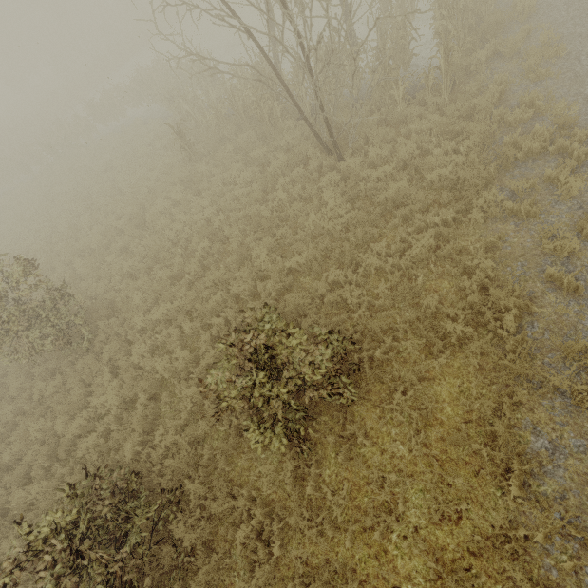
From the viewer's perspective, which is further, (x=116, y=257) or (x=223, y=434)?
(x=116, y=257)

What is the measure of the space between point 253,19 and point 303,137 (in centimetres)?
1982

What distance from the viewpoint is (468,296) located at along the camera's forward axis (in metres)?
5.84

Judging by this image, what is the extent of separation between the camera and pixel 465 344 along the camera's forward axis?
5545 mm

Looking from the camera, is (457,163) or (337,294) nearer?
(337,294)

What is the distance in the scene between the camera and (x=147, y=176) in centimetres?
1429

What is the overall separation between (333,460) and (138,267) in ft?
29.0

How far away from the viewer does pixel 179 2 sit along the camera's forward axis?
105ft

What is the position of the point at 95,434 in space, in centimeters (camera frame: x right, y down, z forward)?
(-459, 325, 707)

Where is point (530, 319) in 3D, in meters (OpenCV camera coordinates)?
(4.07, 0.44, 5.23)

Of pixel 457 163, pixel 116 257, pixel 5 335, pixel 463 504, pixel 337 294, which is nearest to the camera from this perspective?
pixel 463 504

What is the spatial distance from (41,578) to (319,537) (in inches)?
162

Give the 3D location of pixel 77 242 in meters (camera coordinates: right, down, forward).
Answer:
(-9.37, -2.23, 13.15)

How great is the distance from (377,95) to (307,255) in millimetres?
6327

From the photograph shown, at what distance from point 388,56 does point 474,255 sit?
28.1 feet

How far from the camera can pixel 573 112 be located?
6.32m

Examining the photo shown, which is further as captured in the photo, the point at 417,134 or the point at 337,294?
the point at 417,134

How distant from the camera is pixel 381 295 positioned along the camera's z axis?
21.3ft

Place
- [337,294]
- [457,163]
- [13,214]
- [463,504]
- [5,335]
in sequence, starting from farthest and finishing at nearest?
[13,214], [5,335], [457,163], [337,294], [463,504]

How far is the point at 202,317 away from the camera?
8.06 metres

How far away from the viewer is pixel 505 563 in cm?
387

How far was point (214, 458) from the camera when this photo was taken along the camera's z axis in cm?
607
